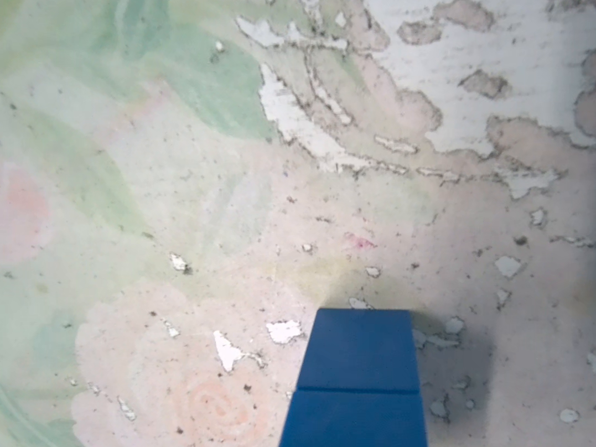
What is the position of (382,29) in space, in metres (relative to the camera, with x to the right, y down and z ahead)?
(0.022, -0.045, 0.097)

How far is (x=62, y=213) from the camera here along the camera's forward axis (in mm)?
131

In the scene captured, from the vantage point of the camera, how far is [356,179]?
10.9 centimetres

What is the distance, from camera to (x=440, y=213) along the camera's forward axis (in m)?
0.107

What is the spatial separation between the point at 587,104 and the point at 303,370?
9.9 centimetres

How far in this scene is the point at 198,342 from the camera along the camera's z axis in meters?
0.137

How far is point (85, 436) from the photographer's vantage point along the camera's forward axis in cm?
16.3

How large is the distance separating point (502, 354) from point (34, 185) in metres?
0.160

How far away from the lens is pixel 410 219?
0.109m

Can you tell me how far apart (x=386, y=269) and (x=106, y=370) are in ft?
0.372

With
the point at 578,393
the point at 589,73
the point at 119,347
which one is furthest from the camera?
the point at 119,347

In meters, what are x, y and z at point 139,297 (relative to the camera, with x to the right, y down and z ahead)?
(-0.054, 0.025, 0.136)

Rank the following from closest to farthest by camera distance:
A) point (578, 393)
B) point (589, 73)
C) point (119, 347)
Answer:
1. point (589, 73)
2. point (578, 393)
3. point (119, 347)

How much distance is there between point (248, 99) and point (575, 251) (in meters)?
0.103

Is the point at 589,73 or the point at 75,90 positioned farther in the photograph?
the point at 75,90

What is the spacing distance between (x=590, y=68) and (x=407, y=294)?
0.242ft

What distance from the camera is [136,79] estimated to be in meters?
0.113

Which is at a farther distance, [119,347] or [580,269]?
[119,347]

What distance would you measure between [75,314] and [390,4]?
13.9 cm

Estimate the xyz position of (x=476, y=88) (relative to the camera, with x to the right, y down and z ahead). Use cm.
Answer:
(4.7, -3.2, 9.6)

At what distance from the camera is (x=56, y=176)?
0.127m

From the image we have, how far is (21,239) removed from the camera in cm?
13.7

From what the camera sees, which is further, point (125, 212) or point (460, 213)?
point (125, 212)
